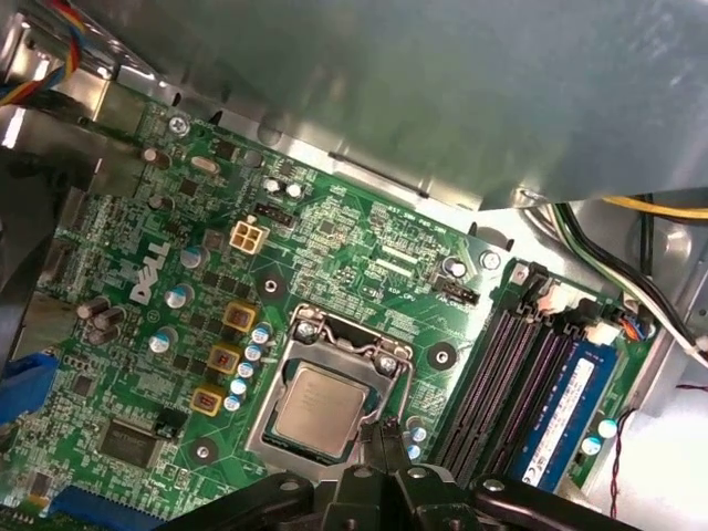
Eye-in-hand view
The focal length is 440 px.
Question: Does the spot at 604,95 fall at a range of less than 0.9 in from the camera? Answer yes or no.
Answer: no

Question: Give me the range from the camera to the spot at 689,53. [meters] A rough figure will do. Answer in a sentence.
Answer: The spot at 689,53 lies at roughly 0.04 m from the camera.

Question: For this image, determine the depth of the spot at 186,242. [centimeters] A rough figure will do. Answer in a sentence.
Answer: The z-distance from the camera to the spot at 186,242 is 17 cm.

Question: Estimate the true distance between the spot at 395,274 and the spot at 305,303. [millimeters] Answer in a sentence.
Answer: Measured point to point, the spot at 395,274 and the spot at 305,303 are 37 mm apart.

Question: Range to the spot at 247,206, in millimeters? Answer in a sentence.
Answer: Looking through the camera, the spot at 247,206 is about 170 mm away.

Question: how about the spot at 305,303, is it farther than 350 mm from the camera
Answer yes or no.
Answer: no

